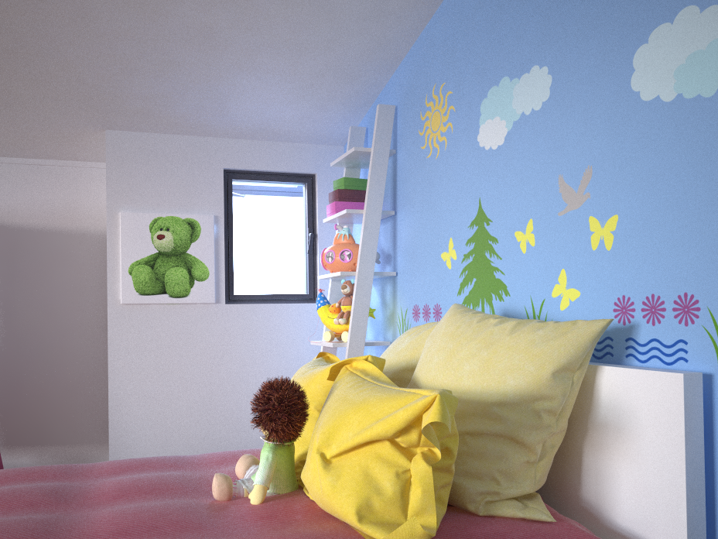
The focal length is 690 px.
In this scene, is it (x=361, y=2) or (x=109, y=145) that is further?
(x=109, y=145)

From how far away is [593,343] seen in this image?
1.63 metres

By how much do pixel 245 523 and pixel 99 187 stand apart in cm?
256

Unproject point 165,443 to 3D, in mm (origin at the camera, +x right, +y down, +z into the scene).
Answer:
(-948, 849, 3302)

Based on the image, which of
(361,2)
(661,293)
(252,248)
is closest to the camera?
(661,293)

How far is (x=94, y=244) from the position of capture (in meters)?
3.60

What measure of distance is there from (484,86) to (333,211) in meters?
1.05

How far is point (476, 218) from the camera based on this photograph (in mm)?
2385

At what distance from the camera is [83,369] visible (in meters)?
3.54

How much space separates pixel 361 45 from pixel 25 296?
2.10 metres

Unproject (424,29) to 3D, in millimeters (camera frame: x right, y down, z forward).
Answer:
(262, -961, 2799)

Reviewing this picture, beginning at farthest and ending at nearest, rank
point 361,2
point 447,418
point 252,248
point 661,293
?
point 252,248
point 361,2
point 661,293
point 447,418

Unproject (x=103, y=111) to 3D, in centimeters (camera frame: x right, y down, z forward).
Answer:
(-117, -72, 315)

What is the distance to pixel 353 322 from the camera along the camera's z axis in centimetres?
291

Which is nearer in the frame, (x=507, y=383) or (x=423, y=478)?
(x=423, y=478)

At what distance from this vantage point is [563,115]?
76.5 inches

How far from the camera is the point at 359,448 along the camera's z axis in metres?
1.54

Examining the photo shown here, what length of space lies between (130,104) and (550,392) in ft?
7.75

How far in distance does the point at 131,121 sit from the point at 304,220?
39.0 inches

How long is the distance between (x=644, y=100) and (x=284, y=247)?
7.46 feet

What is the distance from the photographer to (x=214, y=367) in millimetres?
3411

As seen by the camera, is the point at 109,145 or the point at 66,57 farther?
the point at 109,145

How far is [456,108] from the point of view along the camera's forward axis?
8.31 ft
